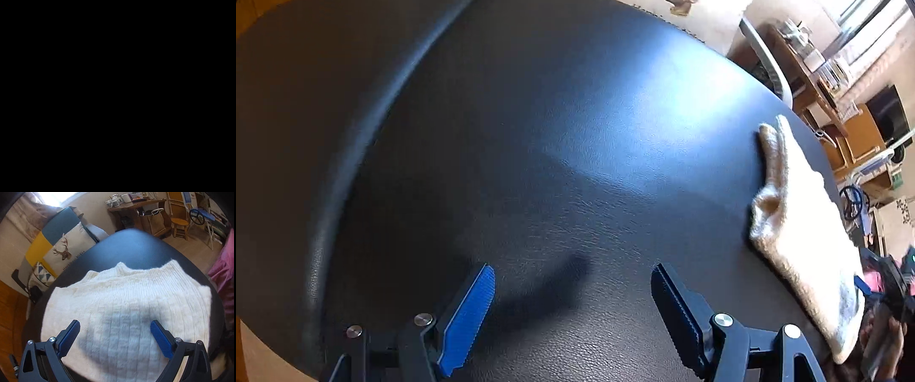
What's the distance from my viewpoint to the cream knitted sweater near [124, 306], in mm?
roughly 184 mm

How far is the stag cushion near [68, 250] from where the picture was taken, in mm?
roughly 675 mm

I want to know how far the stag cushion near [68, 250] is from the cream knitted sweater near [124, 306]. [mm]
roughly 775 mm

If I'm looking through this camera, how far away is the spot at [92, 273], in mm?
roughly 297 mm

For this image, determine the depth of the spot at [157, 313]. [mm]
roughly 148 mm

